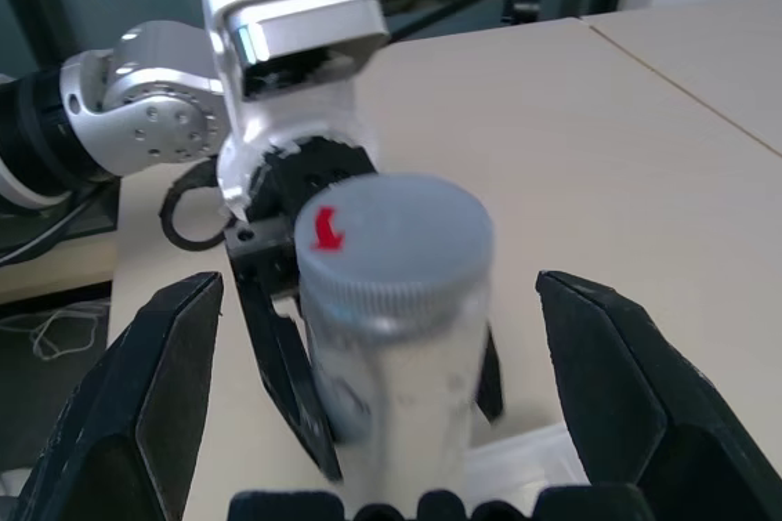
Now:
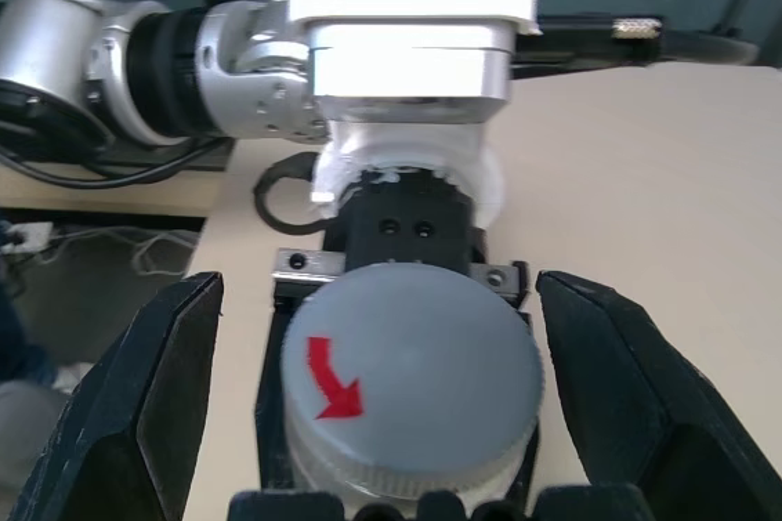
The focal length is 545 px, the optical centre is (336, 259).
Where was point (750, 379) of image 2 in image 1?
[630, 271]
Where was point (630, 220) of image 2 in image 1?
[499, 169]
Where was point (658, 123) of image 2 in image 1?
[497, 83]
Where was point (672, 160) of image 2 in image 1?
[517, 111]
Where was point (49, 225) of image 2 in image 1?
out of view
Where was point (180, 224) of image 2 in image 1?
[75, 297]
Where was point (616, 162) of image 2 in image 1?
[473, 123]
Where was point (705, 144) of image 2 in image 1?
[539, 91]
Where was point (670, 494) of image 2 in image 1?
on the gripper
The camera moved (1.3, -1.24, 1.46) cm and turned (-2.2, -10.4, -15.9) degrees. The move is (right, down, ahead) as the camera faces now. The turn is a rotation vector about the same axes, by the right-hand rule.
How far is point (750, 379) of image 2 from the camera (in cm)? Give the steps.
Same point in image 1: (630, 271)
Lens distortion: too large to triangulate
Estimated depth ≈ 33.3 cm
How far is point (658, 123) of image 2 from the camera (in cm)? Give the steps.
Same point in image 1: (497, 83)
Lens distortion: small
Corrected for the turn = (497, 83) rotated by (2.2, 10.4, 15.9) degrees = (665, 115)
Shift in y = 115 - 123 = -8 px, too small to triangulate
Estimated depth ≈ 55.1 cm
